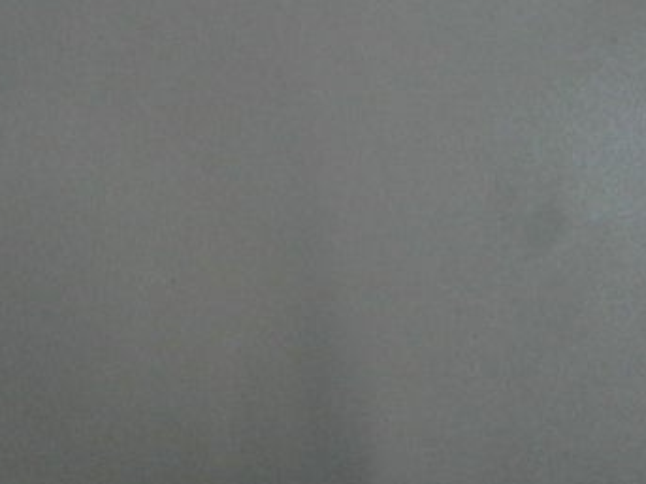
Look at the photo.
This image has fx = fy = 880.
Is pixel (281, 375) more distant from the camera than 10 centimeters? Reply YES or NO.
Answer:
YES
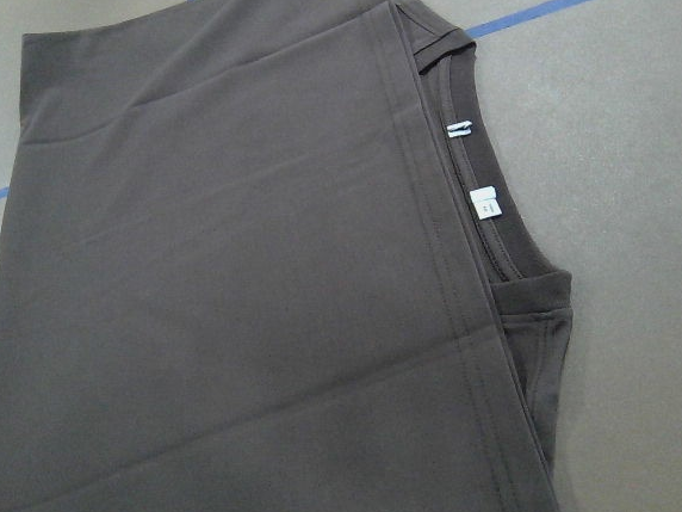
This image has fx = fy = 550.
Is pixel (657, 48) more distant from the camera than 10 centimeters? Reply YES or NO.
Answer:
YES
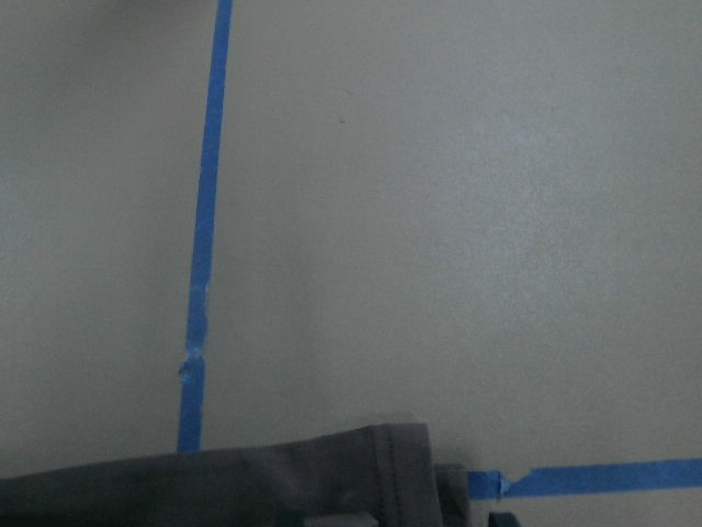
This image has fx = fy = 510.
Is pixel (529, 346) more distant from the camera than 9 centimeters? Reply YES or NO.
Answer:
YES
